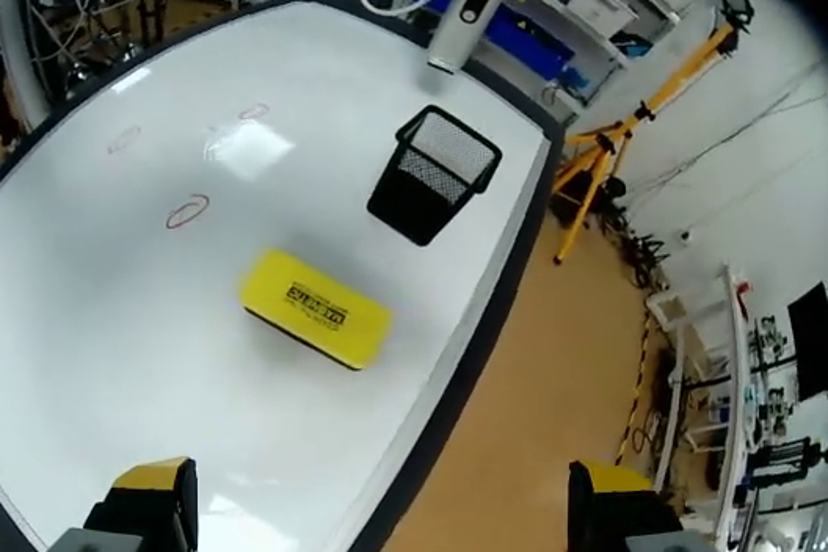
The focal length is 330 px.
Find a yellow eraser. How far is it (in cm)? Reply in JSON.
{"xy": [286, 292], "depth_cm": 23.1}
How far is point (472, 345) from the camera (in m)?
0.30
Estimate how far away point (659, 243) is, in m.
1.88
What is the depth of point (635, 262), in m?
1.86
